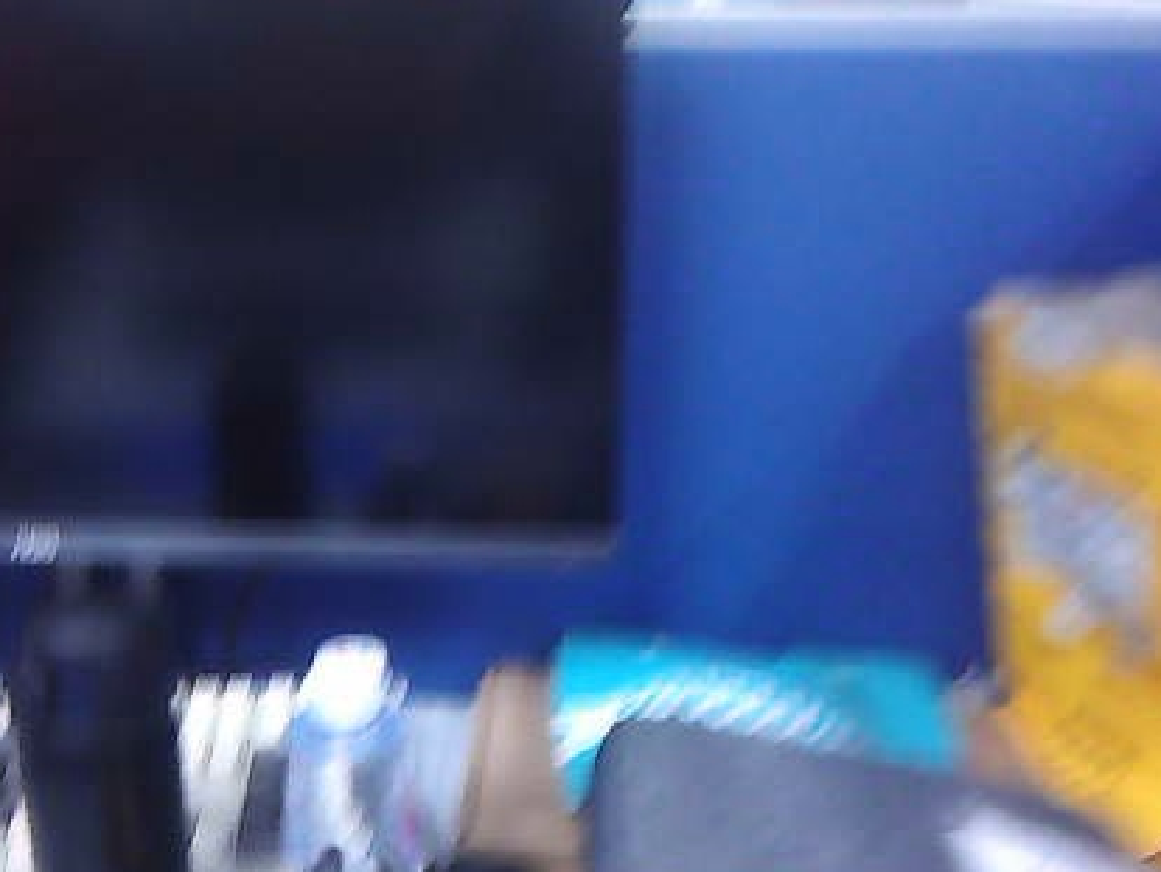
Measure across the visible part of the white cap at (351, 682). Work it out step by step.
Actual size ≈ 3.8 cm
Edge pixels: (304, 682), (388, 682)
Apparent size = 388 - 304 = 84 px
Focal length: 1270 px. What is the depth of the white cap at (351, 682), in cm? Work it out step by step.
Depth = focal length · actual size / apparent size = 1270 · 3.8 / 84 = 57.5 cm
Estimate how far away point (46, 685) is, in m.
0.50
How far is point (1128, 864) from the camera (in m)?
0.60
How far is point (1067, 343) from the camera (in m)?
0.63
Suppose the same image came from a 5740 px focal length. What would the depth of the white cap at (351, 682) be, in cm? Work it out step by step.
Depth = focal length · actual size / apparent size = 5740 · 3.8 / 84 = 259.7 cm
